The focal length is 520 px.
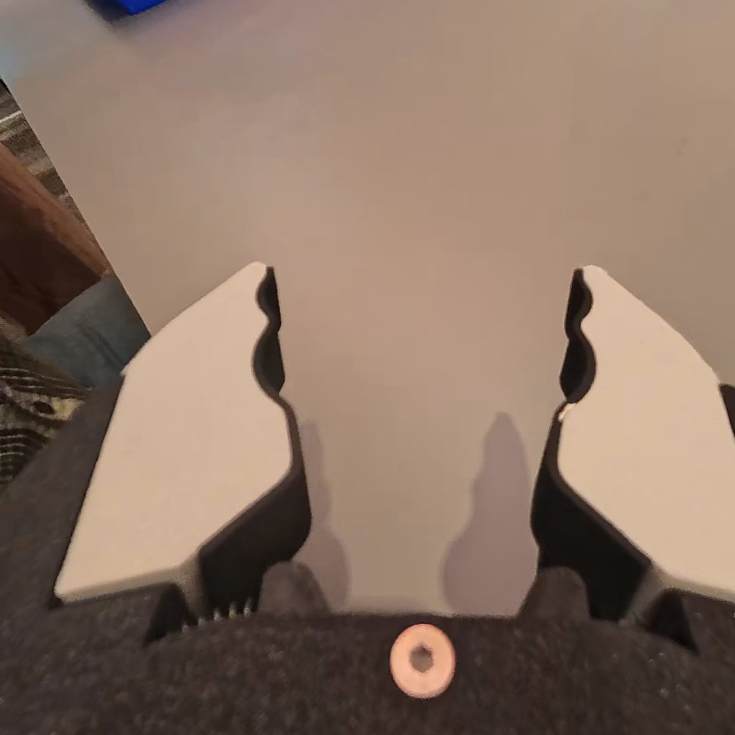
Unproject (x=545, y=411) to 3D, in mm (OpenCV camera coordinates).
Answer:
(84, 19, 234)

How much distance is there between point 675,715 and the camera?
0.047m

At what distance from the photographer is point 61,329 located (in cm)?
54.4

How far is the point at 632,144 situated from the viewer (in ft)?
0.968

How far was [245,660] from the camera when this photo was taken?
0.054 m

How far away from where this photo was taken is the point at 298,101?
39.5 cm

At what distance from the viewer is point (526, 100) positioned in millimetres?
336

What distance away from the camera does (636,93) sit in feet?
1.033

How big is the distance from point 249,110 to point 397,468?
12.42 inches

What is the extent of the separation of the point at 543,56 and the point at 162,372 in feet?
1.289

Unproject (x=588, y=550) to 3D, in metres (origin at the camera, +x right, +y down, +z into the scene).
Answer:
(0.030, 0.024, 0.069)

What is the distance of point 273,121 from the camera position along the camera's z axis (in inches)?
15.28

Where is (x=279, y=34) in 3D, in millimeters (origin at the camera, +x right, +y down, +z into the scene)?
(-79, -308, 452)

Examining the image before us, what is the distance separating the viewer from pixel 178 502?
7.4 cm

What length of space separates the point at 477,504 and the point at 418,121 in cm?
26.7
